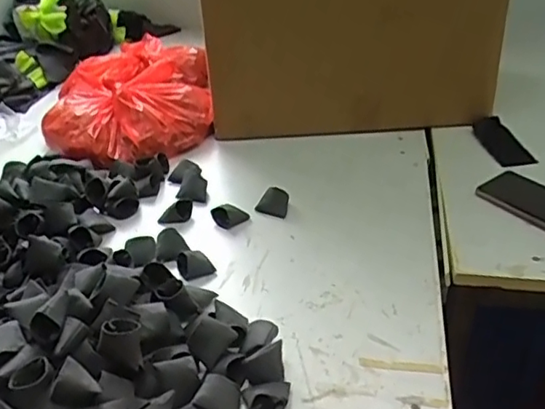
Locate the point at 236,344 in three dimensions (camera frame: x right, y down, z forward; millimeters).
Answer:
(-35, 139, 573)

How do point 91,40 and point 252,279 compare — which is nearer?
point 252,279

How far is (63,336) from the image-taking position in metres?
0.513

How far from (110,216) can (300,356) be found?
13.60 inches

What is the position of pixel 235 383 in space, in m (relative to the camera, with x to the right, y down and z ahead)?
(-0.033, 0.160, 0.515)

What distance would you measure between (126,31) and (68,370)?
103.8cm

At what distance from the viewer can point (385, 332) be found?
1.919 feet

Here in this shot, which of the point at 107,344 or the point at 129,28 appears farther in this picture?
the point at 129,28

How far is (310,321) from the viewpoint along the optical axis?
59.8 cm

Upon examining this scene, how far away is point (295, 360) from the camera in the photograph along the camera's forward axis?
0.561 meters

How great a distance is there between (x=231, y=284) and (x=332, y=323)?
0.129m

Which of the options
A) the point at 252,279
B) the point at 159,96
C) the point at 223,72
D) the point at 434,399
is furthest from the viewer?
the point at 223,72

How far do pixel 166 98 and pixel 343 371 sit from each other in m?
0.569

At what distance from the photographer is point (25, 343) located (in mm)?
506

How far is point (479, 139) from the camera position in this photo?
0.898 m

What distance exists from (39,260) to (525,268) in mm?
544

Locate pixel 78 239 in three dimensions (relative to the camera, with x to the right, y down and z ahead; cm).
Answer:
(-23.5, 4.3, 70.1)

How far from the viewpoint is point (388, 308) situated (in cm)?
60.7

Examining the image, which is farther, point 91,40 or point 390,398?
point 91,40

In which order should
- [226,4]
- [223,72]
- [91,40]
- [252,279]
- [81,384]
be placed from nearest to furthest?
1. [81,384]
2. [252,279]
3. [226,4]
4. [91,40]
5. [223,72]

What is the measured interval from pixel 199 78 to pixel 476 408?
2.440 feet

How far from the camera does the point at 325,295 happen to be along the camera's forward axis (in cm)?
63.1

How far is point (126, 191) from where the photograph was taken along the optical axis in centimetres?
78.2
